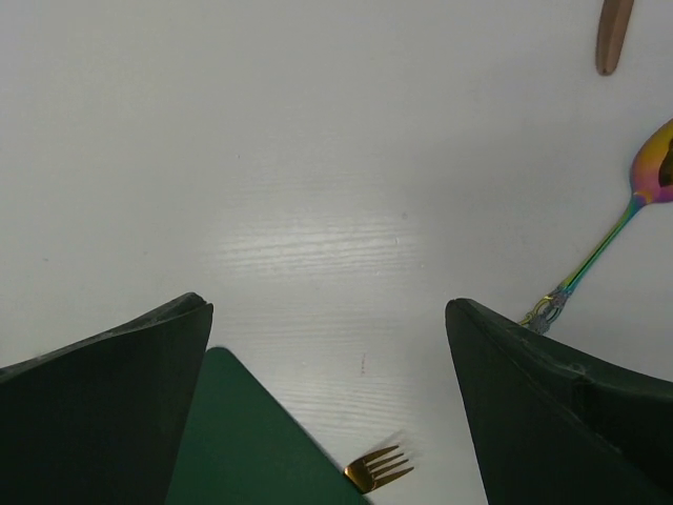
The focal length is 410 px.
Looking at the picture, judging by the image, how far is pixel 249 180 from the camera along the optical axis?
33.9 centimetres

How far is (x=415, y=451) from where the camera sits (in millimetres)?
296

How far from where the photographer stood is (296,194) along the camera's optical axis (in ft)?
1.082

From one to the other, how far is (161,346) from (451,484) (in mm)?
264

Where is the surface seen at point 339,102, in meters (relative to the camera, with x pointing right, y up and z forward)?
(0.004, 0.117, 0.328)

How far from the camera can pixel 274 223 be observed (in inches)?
13.07

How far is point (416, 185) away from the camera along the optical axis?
0.310 metres

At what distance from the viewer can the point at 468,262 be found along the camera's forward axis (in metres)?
0.297

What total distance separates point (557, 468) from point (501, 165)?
25.6 cm

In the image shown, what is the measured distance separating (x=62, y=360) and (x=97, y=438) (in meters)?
0.017

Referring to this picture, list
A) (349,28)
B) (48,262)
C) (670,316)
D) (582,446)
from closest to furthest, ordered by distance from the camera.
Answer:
(582,446) < (670,316) < (349,28) < (48,262)

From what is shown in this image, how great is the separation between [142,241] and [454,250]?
26.1 cm

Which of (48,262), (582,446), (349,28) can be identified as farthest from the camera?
(48,262)

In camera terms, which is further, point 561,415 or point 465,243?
point 465,243

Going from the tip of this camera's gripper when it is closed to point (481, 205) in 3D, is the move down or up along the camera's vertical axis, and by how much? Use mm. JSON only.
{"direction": "up", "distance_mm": 50}

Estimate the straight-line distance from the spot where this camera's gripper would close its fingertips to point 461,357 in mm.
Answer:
49

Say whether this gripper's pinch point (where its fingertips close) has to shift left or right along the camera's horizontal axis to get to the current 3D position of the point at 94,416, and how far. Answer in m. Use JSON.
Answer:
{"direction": "left", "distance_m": 0.042}

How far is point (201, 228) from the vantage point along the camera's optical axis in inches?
13.61

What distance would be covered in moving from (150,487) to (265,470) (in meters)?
0.241

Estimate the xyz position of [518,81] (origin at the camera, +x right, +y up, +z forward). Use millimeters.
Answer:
(136, 123, 300)

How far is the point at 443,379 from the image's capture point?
0.296 m

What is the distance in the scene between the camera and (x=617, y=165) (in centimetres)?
28.2

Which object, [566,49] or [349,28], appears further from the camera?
[349,28]

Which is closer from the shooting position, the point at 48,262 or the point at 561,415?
the point at 561,415

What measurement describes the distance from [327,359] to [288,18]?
0.280 meters

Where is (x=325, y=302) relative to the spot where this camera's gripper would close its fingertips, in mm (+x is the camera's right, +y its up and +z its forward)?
(-4, -22, 168)

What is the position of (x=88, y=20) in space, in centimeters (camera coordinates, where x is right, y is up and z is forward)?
(-23.3, 21.8, 38.8)
